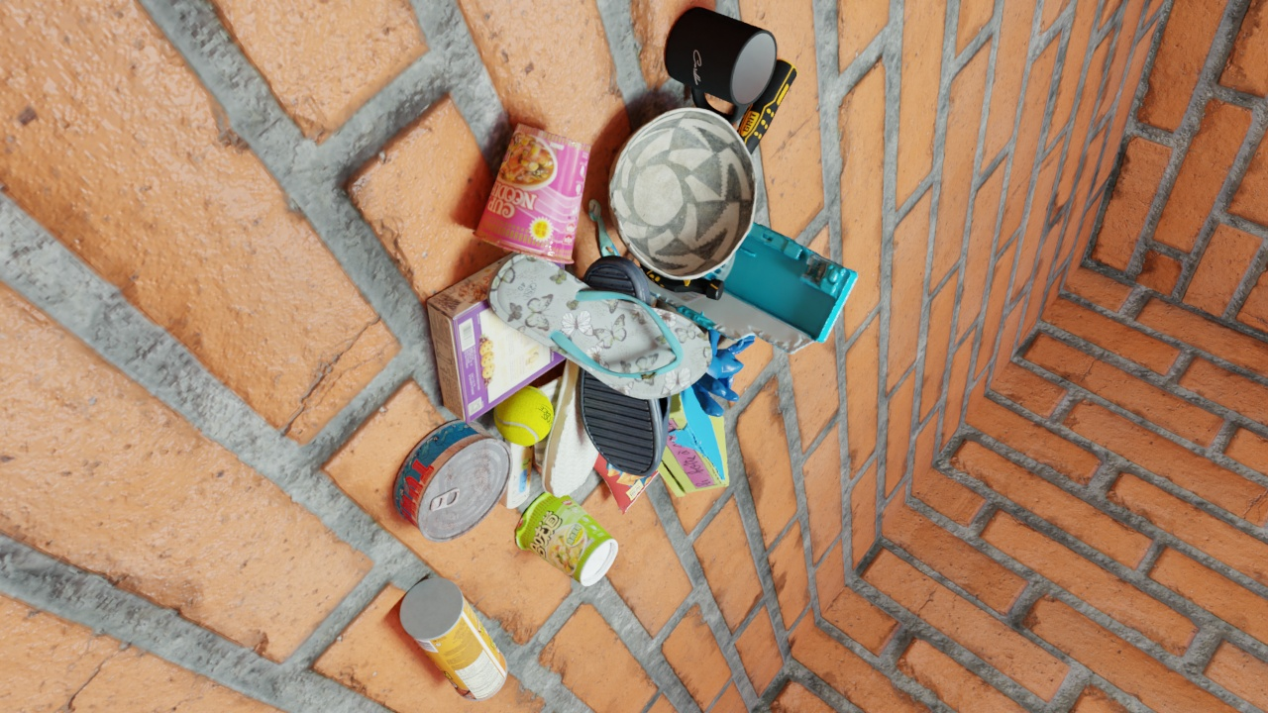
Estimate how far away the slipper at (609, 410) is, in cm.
102.1
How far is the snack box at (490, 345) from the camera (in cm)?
92.6
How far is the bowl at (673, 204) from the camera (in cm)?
98.5
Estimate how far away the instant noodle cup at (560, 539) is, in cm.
118.7
